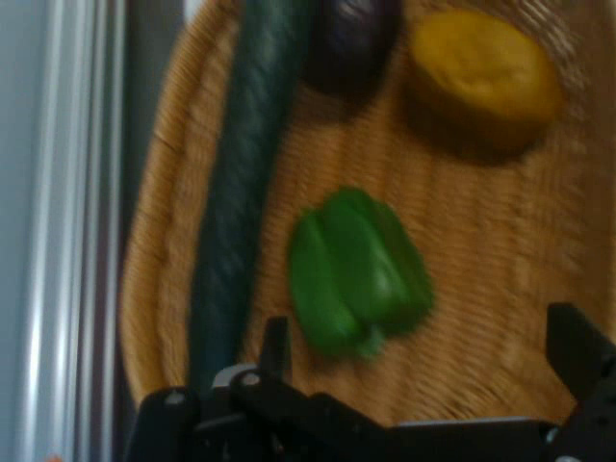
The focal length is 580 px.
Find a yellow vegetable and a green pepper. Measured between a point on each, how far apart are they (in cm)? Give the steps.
Yellow vegetable: pixel (487, 78), depth ≈ 30.5 cm
Green pepper: pixel (357, 272), depth ≈ 30.2 cm
Difference in the image plane ≈ 12.2 cm
Depth difference = 30.5 - 30.2 = 0.3 cm
Total distance = √(difference in the image plane² + depth difference²) = √(12.2² + 0.3²) = 12.2 cm
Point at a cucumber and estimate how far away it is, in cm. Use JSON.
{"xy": [240, 193], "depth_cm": 29.2}
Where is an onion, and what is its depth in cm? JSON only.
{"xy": [351, 43], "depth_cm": 34.0}
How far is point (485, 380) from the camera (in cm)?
31.0
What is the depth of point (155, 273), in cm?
36.0
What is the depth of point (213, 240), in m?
0.291
